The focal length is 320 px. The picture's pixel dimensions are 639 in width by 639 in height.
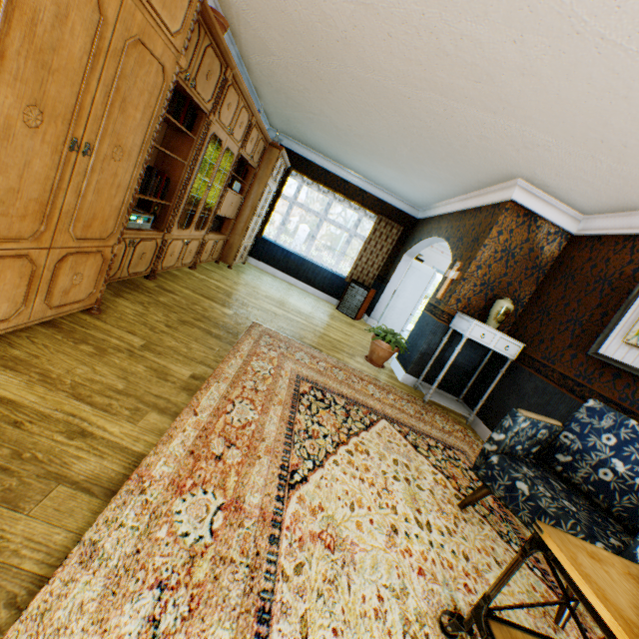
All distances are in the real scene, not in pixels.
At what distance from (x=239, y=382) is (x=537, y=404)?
3.45m

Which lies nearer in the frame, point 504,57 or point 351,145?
point 504,57

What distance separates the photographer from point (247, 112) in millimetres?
4465

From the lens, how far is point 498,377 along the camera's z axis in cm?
441

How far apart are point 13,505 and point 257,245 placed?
777cm

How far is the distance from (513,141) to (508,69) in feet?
3.46

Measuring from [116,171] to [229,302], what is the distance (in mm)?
2592

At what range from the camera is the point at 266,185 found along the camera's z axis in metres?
6.33

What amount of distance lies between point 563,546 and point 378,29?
3.81m

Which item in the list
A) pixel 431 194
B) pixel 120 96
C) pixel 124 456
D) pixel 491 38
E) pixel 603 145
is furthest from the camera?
pixel 431 194

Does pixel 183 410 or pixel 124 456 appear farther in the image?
pixel 183 410

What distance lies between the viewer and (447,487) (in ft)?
8.75

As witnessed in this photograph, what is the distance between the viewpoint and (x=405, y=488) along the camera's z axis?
92.8 inches

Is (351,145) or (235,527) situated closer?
(235,527)

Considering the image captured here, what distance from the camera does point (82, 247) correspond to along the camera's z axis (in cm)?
214

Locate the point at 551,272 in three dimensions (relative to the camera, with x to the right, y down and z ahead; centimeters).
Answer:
(328, -67, 451)

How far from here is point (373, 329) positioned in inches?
210

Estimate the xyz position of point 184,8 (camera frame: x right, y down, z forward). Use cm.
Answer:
(-86, -197, 202)

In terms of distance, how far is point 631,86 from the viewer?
2.17 m

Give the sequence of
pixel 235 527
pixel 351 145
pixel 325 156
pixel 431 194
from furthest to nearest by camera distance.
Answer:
pixel 325 156
pixel 431 194
pixel 351 145
pixel 235 527

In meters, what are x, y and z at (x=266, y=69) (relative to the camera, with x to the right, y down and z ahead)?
(-0.79, -3.71, 4.74)

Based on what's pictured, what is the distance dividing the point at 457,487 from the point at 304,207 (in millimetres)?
7267

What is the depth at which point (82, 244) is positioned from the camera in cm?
213
